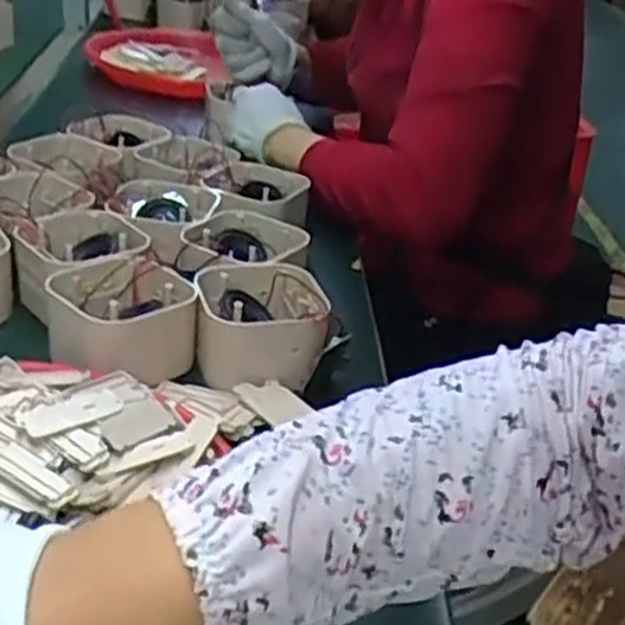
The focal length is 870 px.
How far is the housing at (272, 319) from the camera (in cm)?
63.5
